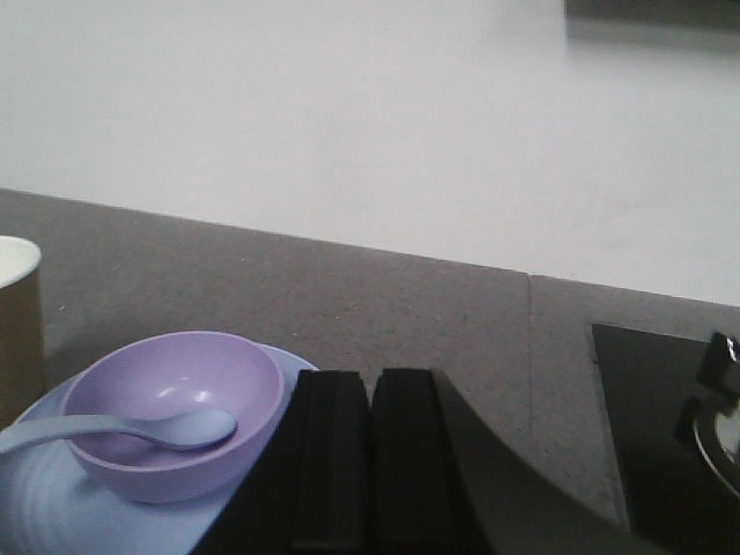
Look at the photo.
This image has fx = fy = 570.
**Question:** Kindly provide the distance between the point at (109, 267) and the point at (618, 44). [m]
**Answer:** approx. 0.588 m

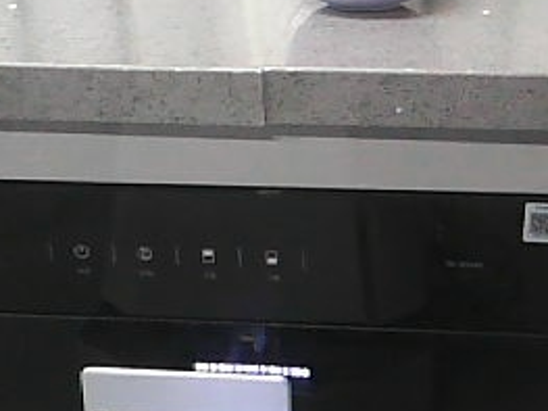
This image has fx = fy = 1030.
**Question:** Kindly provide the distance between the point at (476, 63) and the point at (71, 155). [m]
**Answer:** approx. 0.292 m

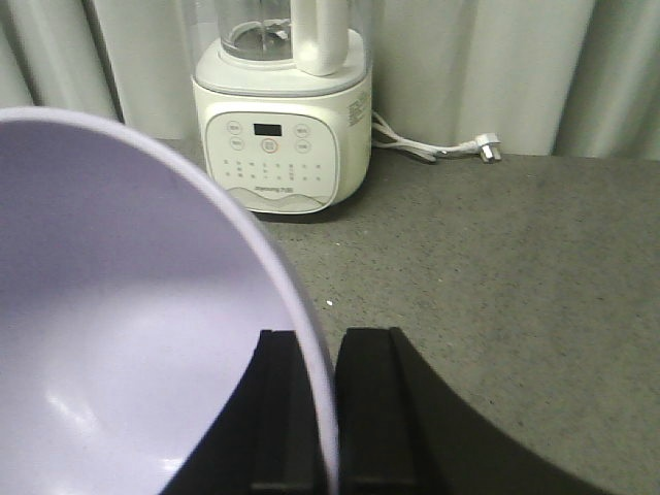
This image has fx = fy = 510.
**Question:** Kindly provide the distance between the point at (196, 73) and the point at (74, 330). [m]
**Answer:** approx. 0.463 m

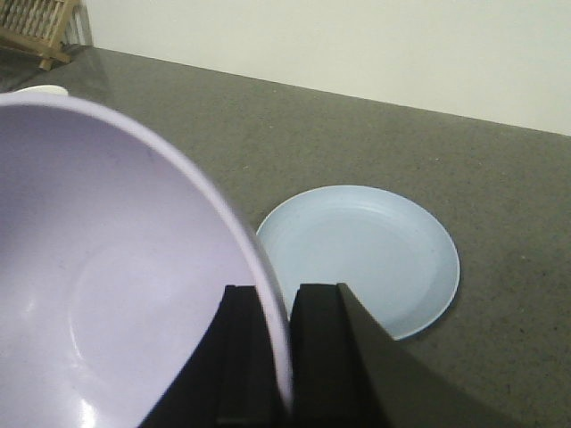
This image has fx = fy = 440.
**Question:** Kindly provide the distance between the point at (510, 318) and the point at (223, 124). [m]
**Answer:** approx. 0.507 m

